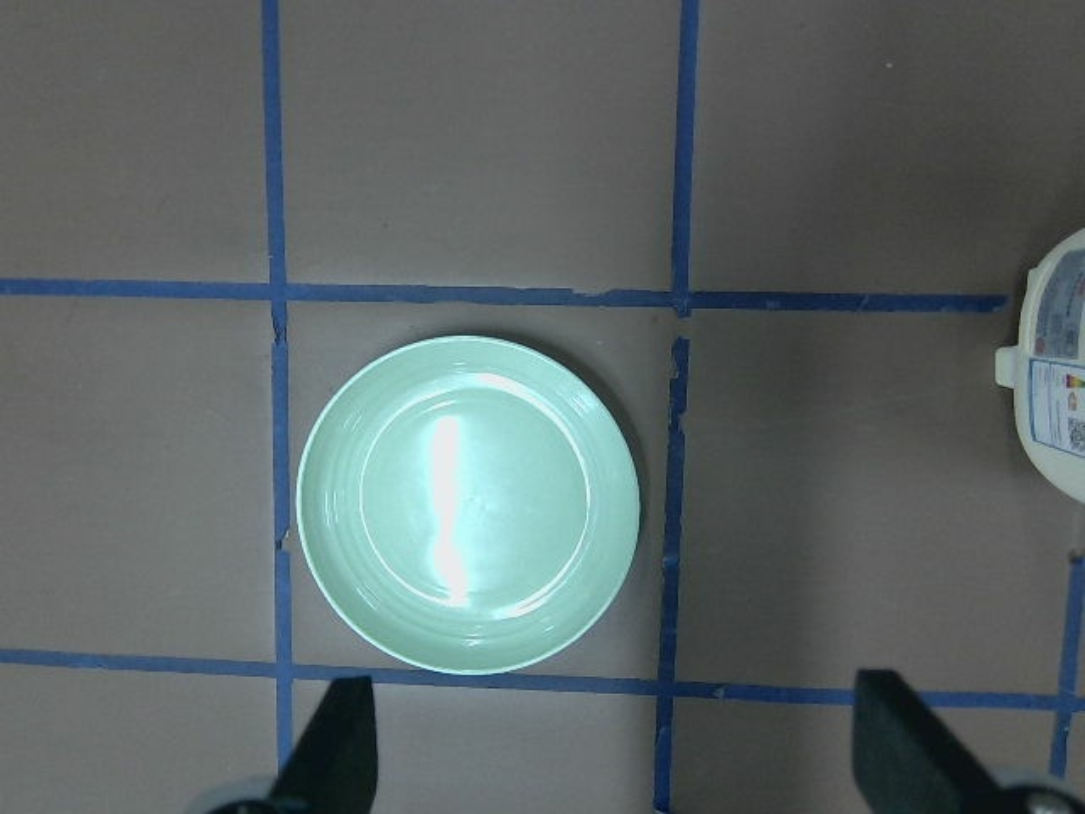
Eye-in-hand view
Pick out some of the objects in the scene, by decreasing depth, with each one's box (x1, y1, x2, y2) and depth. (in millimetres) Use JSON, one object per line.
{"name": "light green plate", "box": [297, 336, 639, 673], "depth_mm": 485}
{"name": "white plastic container", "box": [995, 231, 1085, 502], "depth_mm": 410}

